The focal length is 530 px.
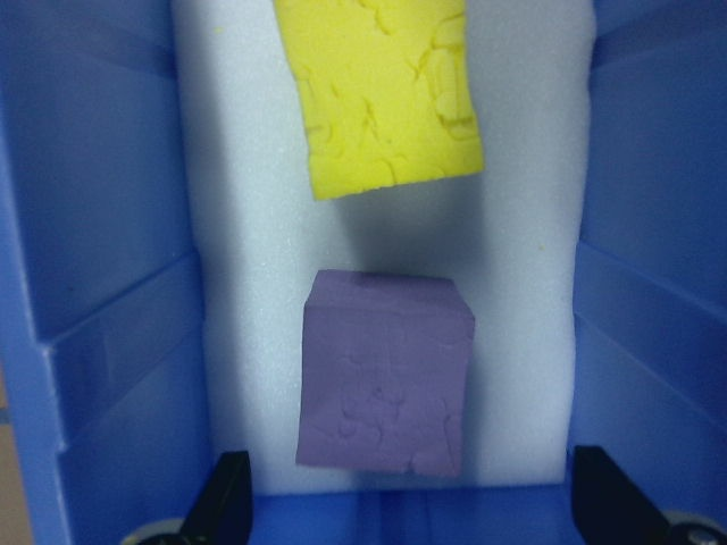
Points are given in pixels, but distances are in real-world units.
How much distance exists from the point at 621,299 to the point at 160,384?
18.5 centimetres

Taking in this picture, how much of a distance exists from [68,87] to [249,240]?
108 millimetres

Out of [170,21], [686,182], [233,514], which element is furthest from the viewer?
[170,21]

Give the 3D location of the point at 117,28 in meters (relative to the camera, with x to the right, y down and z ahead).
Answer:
(-0.087, -0.084, 0.181)

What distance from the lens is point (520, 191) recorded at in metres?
0.240

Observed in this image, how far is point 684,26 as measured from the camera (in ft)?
0.525

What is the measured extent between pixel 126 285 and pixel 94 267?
0.020 meters

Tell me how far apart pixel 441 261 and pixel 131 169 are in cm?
13.6

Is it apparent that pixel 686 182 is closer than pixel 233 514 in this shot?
No

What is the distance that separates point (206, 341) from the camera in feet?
0.853

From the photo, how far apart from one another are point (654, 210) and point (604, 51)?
7.1 cm

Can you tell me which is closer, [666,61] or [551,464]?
[666,61]

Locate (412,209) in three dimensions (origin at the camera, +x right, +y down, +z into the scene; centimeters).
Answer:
(2.1, -2.9, 24.1)

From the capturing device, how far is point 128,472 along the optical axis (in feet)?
0.601

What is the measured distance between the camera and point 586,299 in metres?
0.235

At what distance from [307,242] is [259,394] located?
0.083m

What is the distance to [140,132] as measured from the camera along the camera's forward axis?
0.196m

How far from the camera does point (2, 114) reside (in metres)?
0.129

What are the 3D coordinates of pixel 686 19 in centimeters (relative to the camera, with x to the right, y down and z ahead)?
(9.7, -7.7, 15.9)

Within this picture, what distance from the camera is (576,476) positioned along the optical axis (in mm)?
137

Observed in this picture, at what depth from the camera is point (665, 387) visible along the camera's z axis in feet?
0.602

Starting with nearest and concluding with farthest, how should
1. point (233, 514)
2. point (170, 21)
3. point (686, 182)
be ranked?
point (233, 514) → point (686, 182) → point (170, 21)

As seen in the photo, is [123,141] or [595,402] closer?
[123,141]
